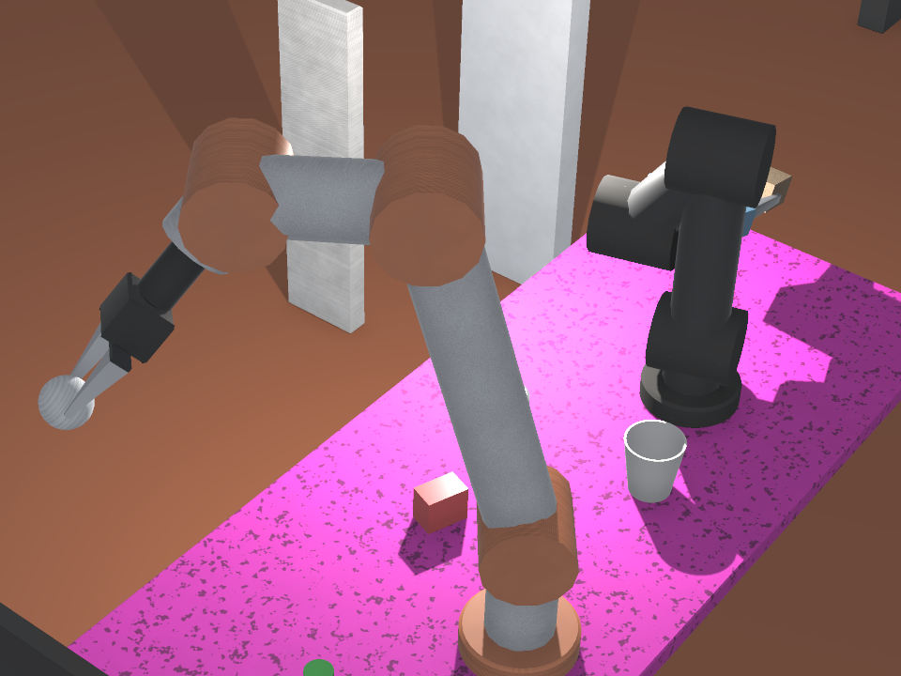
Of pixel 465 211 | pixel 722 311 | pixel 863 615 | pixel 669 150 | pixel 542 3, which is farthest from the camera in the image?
pixel 542 3

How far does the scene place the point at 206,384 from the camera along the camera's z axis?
3479 mm

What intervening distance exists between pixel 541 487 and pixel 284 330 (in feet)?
5.66

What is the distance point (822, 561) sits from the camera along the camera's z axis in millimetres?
3152

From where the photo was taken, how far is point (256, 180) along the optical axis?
1.77 meters

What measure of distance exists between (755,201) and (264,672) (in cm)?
80.2

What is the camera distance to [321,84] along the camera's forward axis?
3.30 meters

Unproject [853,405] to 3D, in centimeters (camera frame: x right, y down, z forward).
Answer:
(54.4, 9.0, 249.0)

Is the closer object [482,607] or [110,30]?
[482,607]

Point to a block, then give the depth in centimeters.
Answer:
(440,502), 225.5 centimeters

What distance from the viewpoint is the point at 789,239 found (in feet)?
12.79

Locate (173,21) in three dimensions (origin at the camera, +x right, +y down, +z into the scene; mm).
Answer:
(-686, -783, 4567)

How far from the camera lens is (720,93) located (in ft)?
14.30

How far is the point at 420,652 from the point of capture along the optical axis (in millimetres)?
2125

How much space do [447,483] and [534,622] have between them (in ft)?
0.91

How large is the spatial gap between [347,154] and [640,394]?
1055 mm

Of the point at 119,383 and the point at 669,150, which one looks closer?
the point at 669,150

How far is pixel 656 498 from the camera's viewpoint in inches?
91.51
